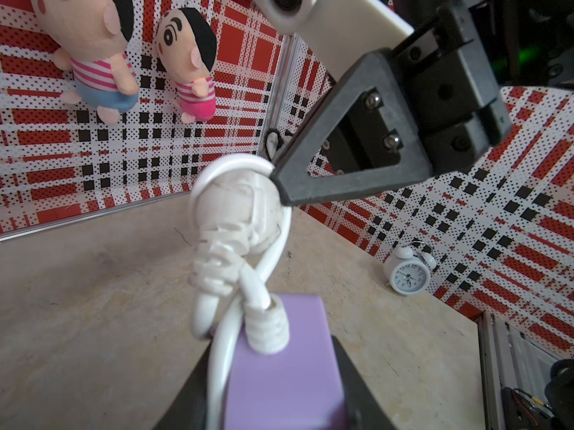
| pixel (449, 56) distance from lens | 11 cm |
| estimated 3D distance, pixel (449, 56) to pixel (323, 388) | 14 cm |
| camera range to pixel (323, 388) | 7 cm |
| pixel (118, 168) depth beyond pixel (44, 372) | 26 cm |
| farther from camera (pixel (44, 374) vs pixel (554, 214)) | Pixel (554, 214) |
